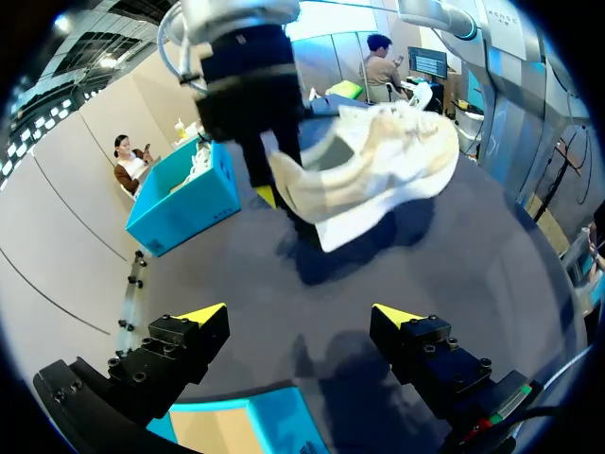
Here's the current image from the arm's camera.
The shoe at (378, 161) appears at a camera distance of 6.8 in.
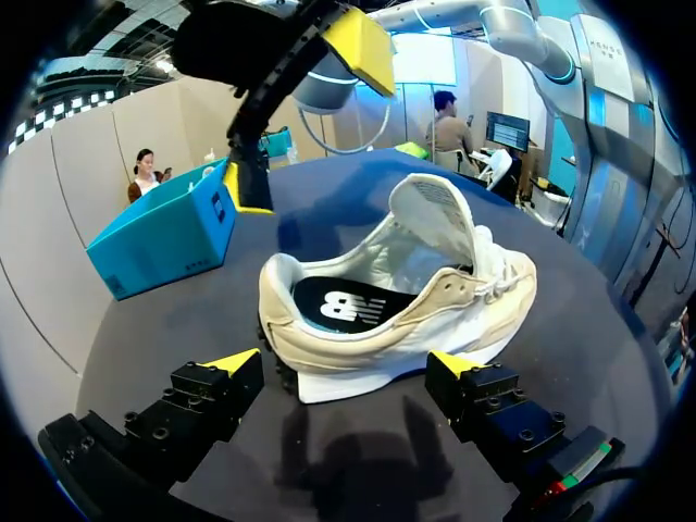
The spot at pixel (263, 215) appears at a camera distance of 19.5 in.
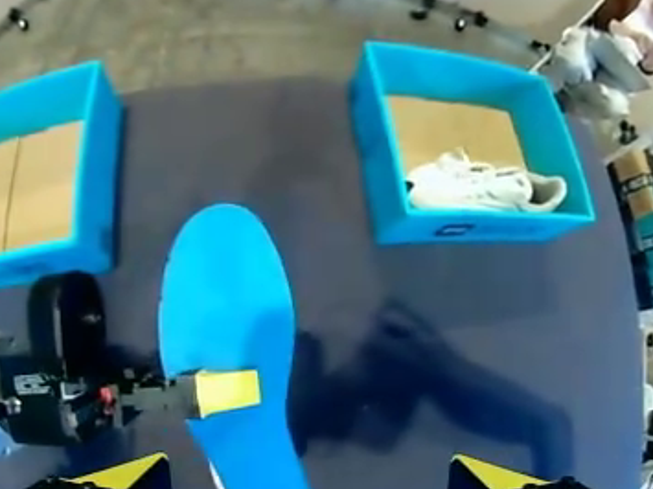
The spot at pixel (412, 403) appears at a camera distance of 21.6 in.
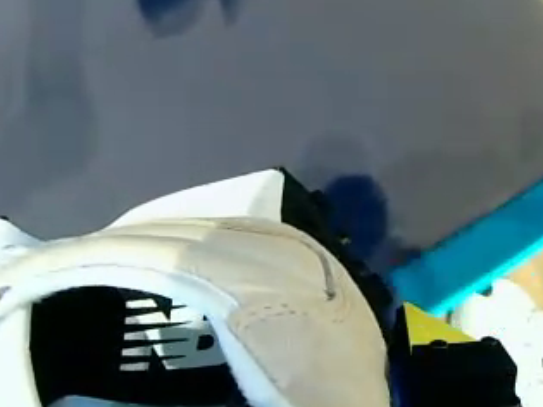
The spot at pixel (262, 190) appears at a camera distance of 5.3 in.
